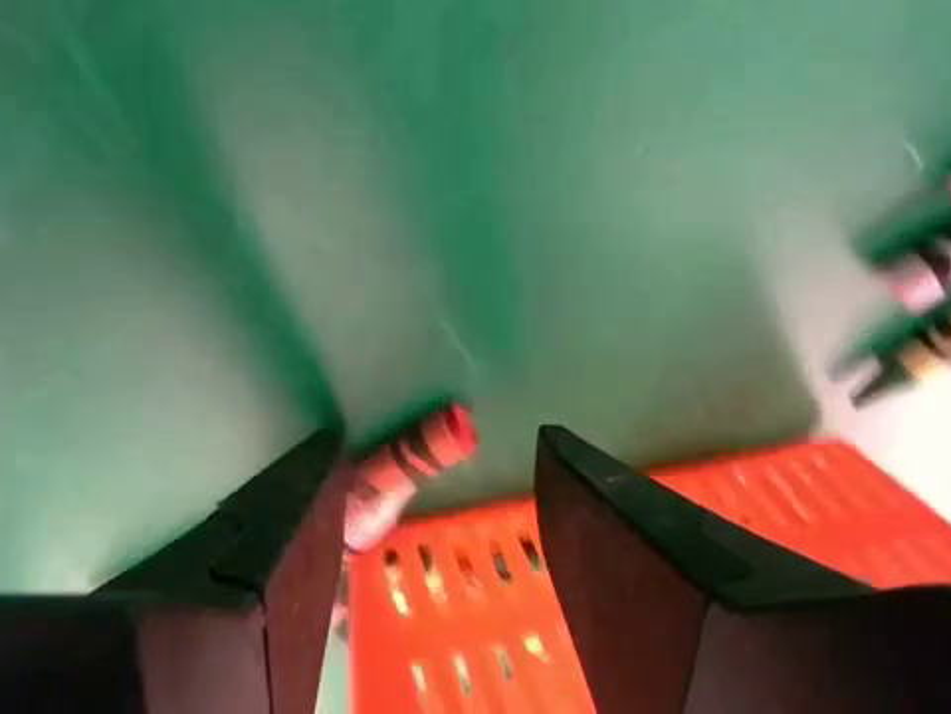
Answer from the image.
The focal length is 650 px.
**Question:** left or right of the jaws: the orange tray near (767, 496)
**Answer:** Pretty sure it's right.

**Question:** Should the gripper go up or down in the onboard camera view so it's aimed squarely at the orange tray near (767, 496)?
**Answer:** Down in the wrist-cam view.

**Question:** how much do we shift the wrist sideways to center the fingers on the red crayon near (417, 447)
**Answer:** Estimate: 6 mm to the left.

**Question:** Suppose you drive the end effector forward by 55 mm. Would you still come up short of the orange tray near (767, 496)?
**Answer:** No

